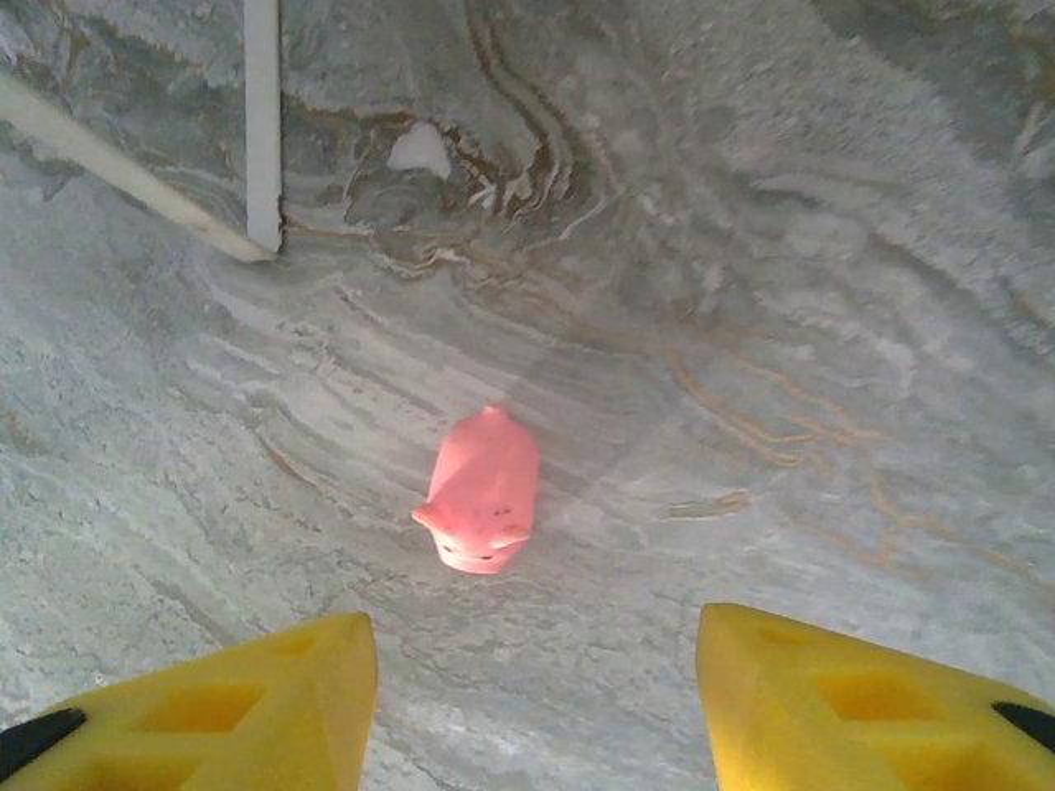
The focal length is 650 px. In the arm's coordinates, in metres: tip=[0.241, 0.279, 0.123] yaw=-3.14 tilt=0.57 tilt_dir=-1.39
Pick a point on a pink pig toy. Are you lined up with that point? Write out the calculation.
Pink pig toy: pixel (478, 514)
Spot straight below the gripper: (576, 548)
Offset right in the image ≈ -0.025 m
Offset up in the image ≈ 0.012 m
Image right, in the arm's axes = (cos(yaw), sin(yaw)) = (cos(-3.14), sin(-3.14)) = (-1.000, -0.002)
Image up, in the arm's axes = (-sin(yaw), cos(yaw)) = (0.002, -1.000)
Move = offset right * image right + offset up * image up = -0.025 * (-1.000, -0.002) + 0.012 * (0.002, -1.000) = (0.025, -0.012) m
Goal = tip + move = (0.241, 0.279) + (0.025, -0.012) = (0.266, 0.267) m
Distance to move = sqrt(0.025^2 + (-0.012)^2) = 0.028 m
Lined up (within 0.02 m)? 0.028 >= 0.02, so no
